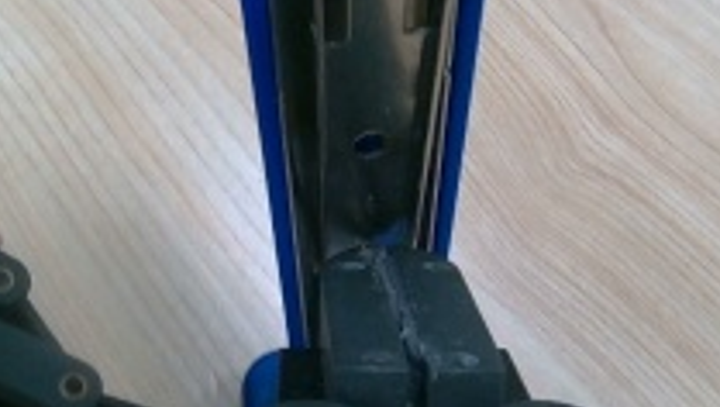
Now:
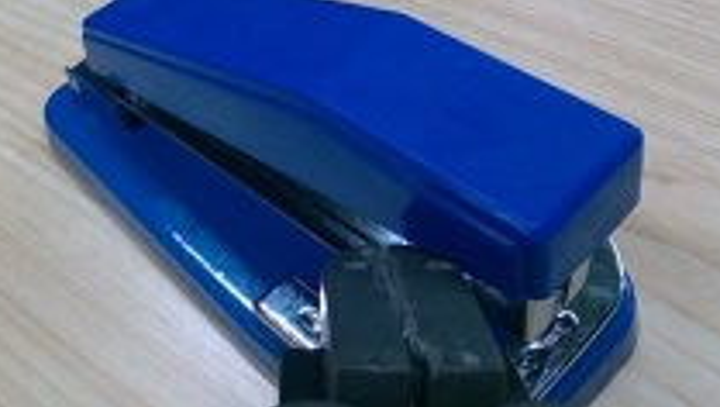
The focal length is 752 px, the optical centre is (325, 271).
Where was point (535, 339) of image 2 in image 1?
out of view
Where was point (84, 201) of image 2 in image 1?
out of view
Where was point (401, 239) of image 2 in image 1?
moved
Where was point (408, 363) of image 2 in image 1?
on the gripper
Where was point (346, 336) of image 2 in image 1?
on the gripper
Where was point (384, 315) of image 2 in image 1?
on the gripper
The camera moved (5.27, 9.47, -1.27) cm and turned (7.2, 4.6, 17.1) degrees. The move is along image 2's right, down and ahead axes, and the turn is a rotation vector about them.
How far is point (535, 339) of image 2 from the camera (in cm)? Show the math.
In image 1: out of view, so can't triangulate
Estimated depth ≈ 10.5 cm
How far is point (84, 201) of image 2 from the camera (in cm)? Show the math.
In image 1: out of view, so can't triangulate
Estimated depth ≈ 17.1 cm
